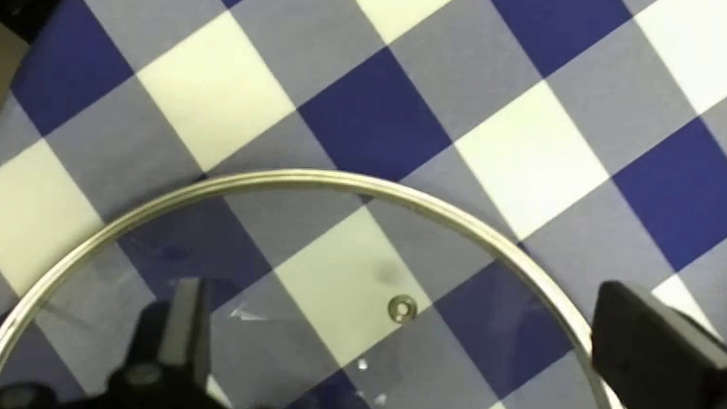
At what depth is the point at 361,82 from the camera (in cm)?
25.6

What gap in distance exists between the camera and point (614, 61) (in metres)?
0.272

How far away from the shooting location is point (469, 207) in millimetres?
263

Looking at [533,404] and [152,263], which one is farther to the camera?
[533,404]

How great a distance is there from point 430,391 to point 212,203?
105mm

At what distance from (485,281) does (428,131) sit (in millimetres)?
58

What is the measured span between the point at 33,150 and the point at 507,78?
172 mm

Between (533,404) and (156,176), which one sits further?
(533,404)

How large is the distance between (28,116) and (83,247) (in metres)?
0.051

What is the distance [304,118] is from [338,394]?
10.1 centimetres

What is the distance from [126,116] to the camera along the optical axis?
0.793ft

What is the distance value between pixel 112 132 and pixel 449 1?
5.11 inches

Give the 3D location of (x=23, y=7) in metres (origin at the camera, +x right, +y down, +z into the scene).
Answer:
(-0.247, -0.145, 0.487)

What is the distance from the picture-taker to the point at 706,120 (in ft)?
0.910

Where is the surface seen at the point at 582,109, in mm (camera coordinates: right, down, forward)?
(78, -34, 270)

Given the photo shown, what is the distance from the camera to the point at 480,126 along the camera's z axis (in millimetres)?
263

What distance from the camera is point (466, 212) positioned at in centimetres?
26.1

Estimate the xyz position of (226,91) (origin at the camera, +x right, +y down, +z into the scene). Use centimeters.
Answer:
(-4.9, -4.1, 24.8)

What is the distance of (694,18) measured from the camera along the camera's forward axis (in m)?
0.277

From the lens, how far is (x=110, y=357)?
0.791 feet
